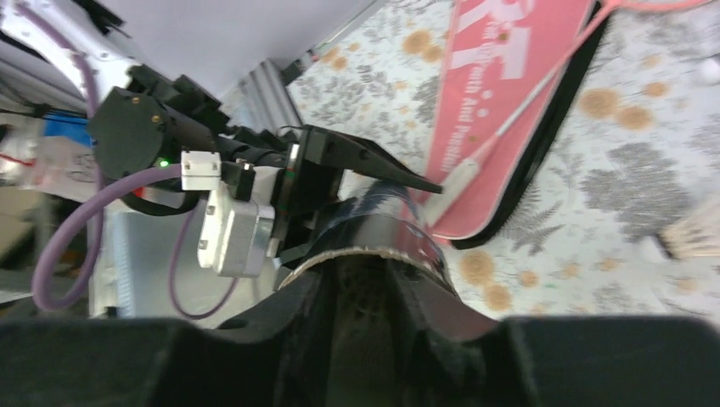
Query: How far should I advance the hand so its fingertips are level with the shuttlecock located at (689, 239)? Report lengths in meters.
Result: 0.115 meters
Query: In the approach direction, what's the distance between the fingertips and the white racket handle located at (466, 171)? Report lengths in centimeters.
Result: 23.0 centimeters
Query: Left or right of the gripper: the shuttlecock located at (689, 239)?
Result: right
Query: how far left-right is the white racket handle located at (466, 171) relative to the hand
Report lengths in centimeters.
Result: 12.2 centimeters to the right
